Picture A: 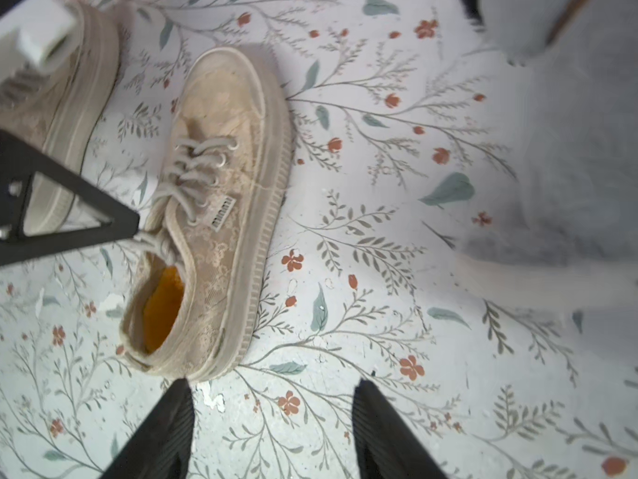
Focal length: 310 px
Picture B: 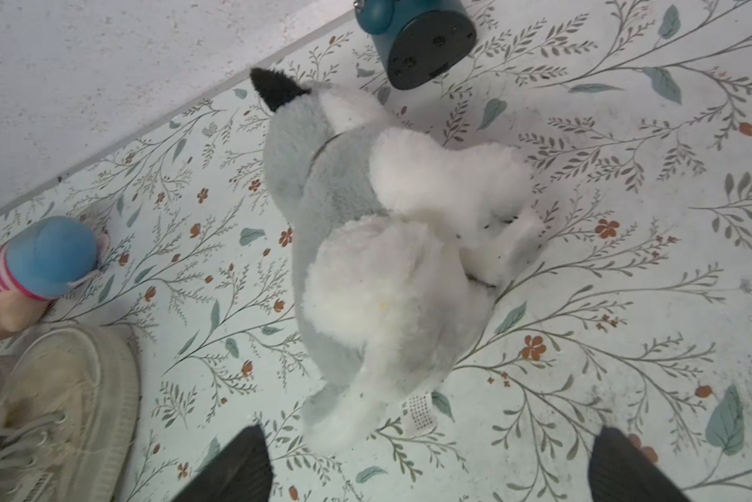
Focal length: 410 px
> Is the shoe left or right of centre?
left
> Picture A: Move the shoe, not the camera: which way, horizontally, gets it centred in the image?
right
